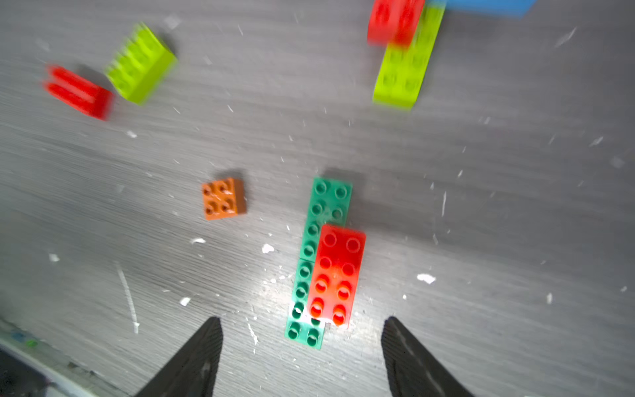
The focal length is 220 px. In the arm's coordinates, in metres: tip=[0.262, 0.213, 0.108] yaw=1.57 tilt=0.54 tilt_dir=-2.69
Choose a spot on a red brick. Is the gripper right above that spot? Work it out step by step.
Red brick: at (338, 271)
Going straight down, the gripper lands at: (330, 278)
Offset right in the image ≈ 0.006 m
Offset up in the image ≈ 0.005 m
Image right, in the arm's axes = (cos(yaw), sin(yaw)) = (cos(1.57), sin(1.57)) = (0.001, 1.000)
Image up, in the arm's axes = (-sin(yaw), cos(yaw)) = (-1.000, 0.001)
Move = offset right × image right + offset up × image up = 0.006 × (0.001, 1.000) + 0.005 × (-1.000, 0.001) = (-0.005, 0.006) m
Goal = tip + move = (0.262, 0.213) + (-0.005, 0.006) = (0.257, 0.219) m
Distance to move = √((-0.005)² + 0.006²) = 0.008 m
Lined up (within 0.02 m)? 0.008 < 0.02, so yes
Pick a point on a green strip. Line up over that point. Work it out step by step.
Green strip: at (326, 202)
Going straight down, the gripper lands at: (330, 278)
Offset right in the image ≈ -0.006 m
Offset up in the image ≈ 0.050 m
Image right, in the arm's axes = (cos(yaw), sin(yaw)) = (cos(1.57), sin(1.57)) = (0.001, 1.000)
Image up, in the arm's axes = (-sin(yaw), cos(yaw)) = (-1.000, 0.001)
Move = offset right × image right + offset up × image up = -0.006 × (0.001, 1.000) + 0.050 × (-1.000, 0.001) = (-0.050, -0.006) m
Goal = tip + move = (0.262, 0.213) + (-0.050, -0.006) = (0.212, 0.207) m
Distance to move = √((-0.050)² + (-0.006)²) = 0.050 m
Lined up before the move (within 0.02 m)? 0.050 ≥ 0.02, so no
